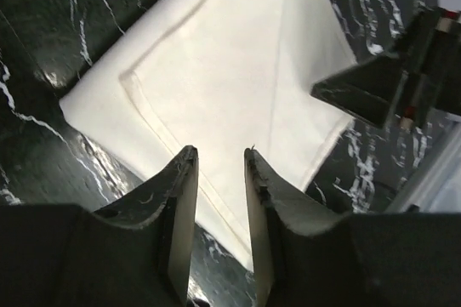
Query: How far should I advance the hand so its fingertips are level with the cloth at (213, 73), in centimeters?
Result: 11.3
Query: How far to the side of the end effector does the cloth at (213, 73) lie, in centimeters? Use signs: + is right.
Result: -1.0
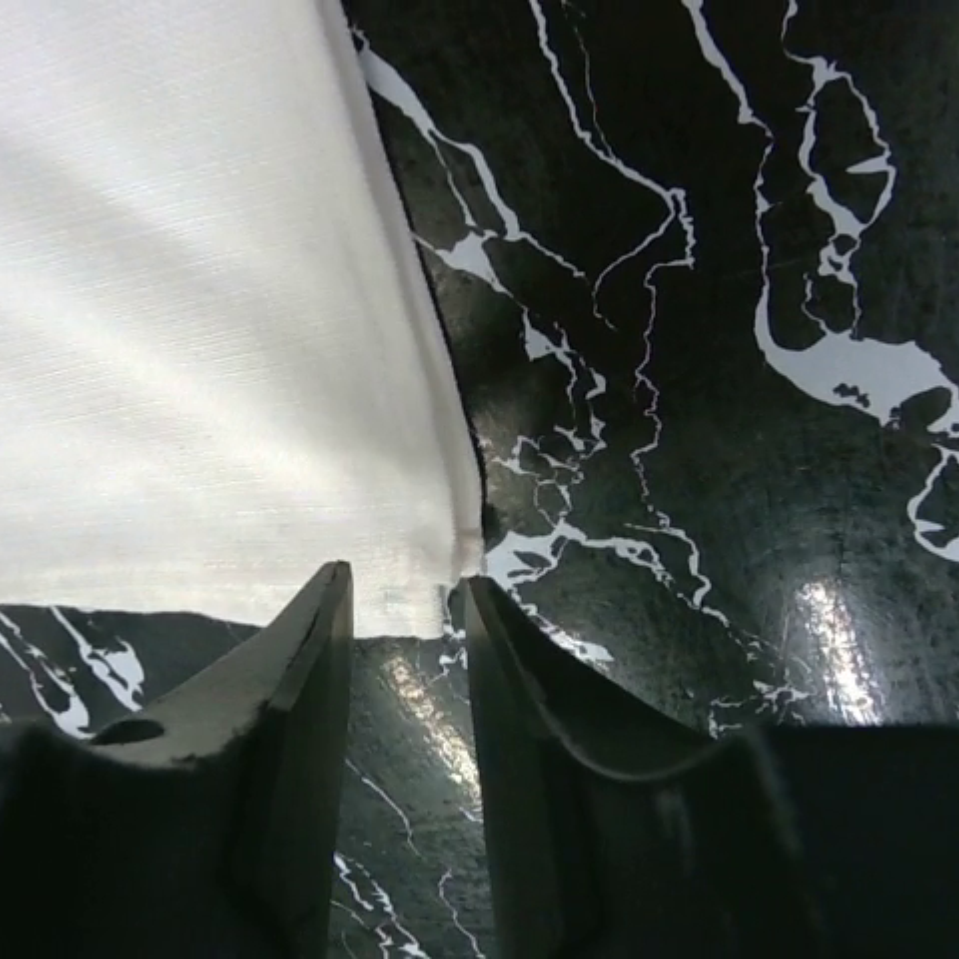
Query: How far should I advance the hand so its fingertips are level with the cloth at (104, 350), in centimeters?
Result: 5.3
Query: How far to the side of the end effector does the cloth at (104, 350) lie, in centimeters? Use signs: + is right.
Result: -6.6
